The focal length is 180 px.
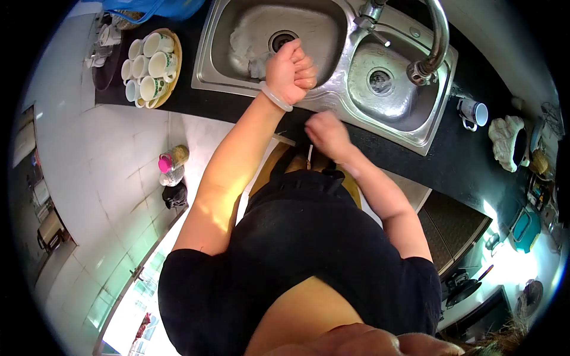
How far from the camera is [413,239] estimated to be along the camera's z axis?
0.780 feet

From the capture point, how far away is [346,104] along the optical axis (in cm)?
43.2

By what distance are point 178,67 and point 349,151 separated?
1.829 ft

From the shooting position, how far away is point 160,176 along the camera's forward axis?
1406 millimetres

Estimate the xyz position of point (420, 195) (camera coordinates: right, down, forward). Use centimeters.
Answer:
(100.8, 11.3, 115.4)

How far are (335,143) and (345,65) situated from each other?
0.728 ft

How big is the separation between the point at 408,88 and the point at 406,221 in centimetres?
49.2

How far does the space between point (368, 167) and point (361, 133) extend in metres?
0.13

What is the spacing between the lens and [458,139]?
0.39 meters

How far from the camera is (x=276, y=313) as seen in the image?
14.1 cm

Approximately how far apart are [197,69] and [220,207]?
453mm

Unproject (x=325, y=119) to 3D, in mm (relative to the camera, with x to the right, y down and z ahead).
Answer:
(77, -138, 384)

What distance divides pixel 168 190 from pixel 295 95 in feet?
5.74

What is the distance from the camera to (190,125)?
137.4 centimetres

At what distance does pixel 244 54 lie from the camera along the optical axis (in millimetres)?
494

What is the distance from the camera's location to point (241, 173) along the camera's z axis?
0.30 meters

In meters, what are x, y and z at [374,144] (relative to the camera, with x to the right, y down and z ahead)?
(0.232, -0.102, 0.466)

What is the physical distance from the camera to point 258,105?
0.27 meters
